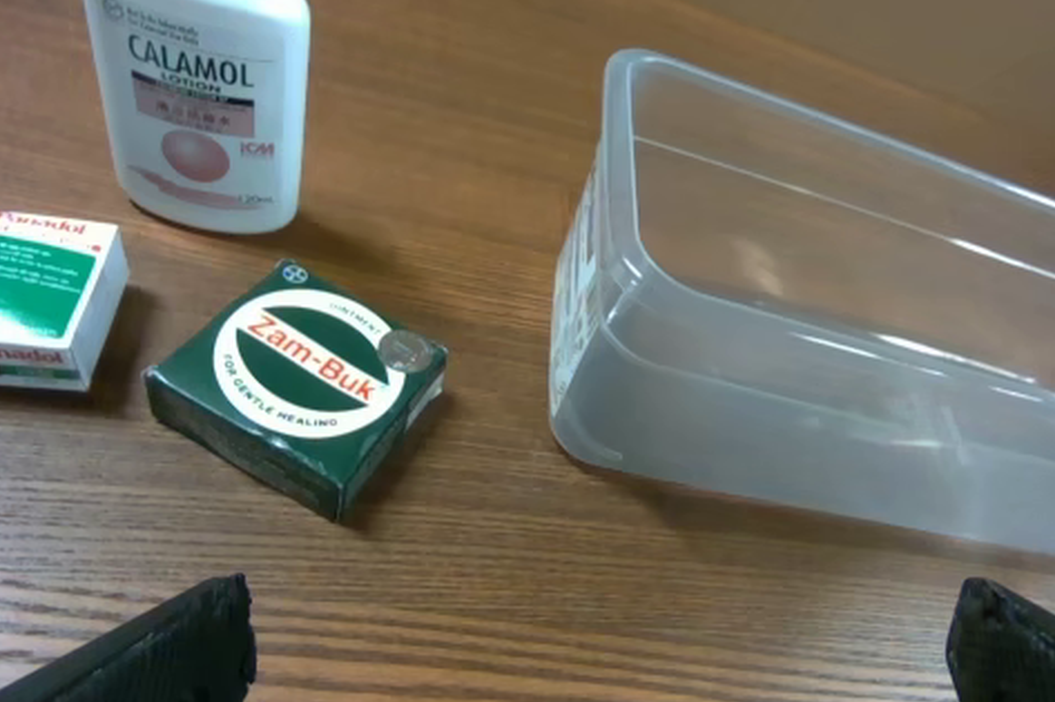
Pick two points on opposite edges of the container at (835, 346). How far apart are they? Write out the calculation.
Real span ≈ 15.3 cm
Opposite edges: (901, 525), (988, 177)
Span in the image = √((988 − 901)² + (525 − 177)²) = 359 px
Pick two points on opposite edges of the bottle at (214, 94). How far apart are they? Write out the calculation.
Real span ≈ 6.2 cm
Opposite edges: (101, 94), (304, 94)
Span in the image = 304 − 101 = 203 px
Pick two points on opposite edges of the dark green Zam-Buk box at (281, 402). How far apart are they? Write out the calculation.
Real span ≈ 6.4 cm
Opposite edges: (242, 469), (345, 294)
Span in the image = √((345 − 242)² + (469 − 294)²) = 203 px
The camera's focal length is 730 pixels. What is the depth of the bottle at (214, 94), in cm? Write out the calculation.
Distance from the camera = focal length × real span ÷ span in the image = 730 × 6.2 ÷ 203 = 22.3 cm
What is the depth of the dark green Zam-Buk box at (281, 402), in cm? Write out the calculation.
Distance from the camera = focal length × real span ÷ span in the image = 730 × 6.4 ÷ 203 = 23.0 cm
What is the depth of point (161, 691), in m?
0.077
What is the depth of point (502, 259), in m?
0.320
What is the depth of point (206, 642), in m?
0.084
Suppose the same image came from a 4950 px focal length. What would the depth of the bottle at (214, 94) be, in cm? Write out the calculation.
Distance from the camera = focal length × real span ÷ span in the image = 4950 × 6.2 ÷ 203 = 151.2 cm
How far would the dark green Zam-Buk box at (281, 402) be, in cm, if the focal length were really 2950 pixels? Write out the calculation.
Distance from the camera = focal length × real span ÷ span in the image = 2950 × 6.4 ÷ 203 = 93.0 cm
